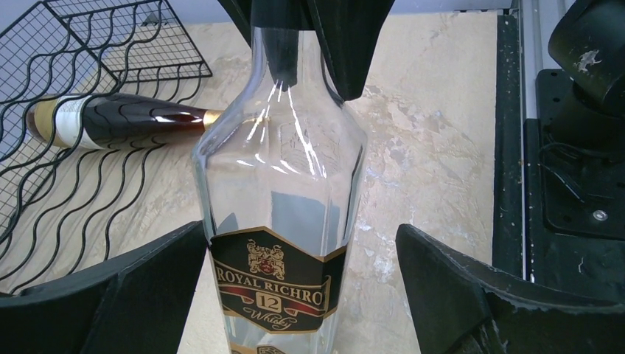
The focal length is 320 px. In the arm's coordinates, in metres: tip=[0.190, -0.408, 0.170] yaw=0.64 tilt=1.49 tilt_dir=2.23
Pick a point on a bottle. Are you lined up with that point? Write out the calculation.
Bottle: pixel (281, 150)
Spot straight below the gripper: (300, 230)
Offset right in the image ~ 0.007 m, ignoring height (the point only appears left of the landing spot because of the viewpoint)
Offset up in the image ~ 0.005 m
Image right, in the arm's axes = (cos(yaw), sin(yaw)) = (cos(0.64), sin(0.64)) = (0.802, 0.597)
Image up, in the arm's axes = (-sin(yaw), cos(yaw)) = (-0.597, 0.802)
Move = offset right * image right + offset up * image up = 0.007 * (0.802, 0.597) + 0.005 * (-0.597, 0.802) = (0.003, 0.008) m
Target = tip + move = (0.190, -0.408) + (0.003, 0.008) = (0.193, -0.400) m
Distance to move = sqrt(0.003**2 + 0.008**2) = 0.009 m
Lined up (within 0.02 m)? 0.009 < 0.02, so yes
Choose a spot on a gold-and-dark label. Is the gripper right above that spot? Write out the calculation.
Gold-and-dark label: pixel (278, 283)
Spot straight below the gripper: (300, 230)
Offset right in the image ~ -0.010 m
Offset up in the image ~ -0.024 m
Image right, in the arm's axes = (cos(yaw), sin(yaw)) = (cos(0.64), sin(0.64)) = (0.802, 0.597)
Image up, in the arm's axes = (-sin(yaw), cos(yaw)) = (-0.597, 0.802)
Move = offset right * image right + offset up * image up = -0.010 * (0.802, 0.597) + (-0.024) * (-0.597, 0.802) = (0.006, -0.025) m
Target = tip + move = (0.190, -0.408) + (0.006, -0.025) = (0.196, -0.433) m
Distance to move = sqrt(0.006**2 + (-0.025)**2) = 0.026 m
Lined up (within 0.02 m)? 0.026 >= 0.02, so no
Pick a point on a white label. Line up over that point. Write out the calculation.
White label: pixel (70, 107)
Spot straight below the gripper: (300, 230)
Offset right in the image ~ -0.329 m
Offset up in the image ~ 0.243 m
Image right, in the arm's axes = (cos(yaw), sin(yaw)) = (cos(0.64), sin(0.64)) = (0.802, 0.597)
Image up, in the arm's axes = (-sin(yaw), cos(yaw)) = (-0.597, 0.802)
Move = offset right * image right + offset up * image up = -0.329 * (0.802, 0.597) + 0.243 * (-0.597, 0.802) = (-0.409, -0.002) m
Target = tip + move = (0.190, -0.408) + (-0.409, -0.002) = (-0.219, -0.410) m
Distance to move = sqrt((-0.409)**2 + (-0.002)**2) = 0.409 m
Lined up already (within 0.02 m)? 0.409 >= 0.02, so no
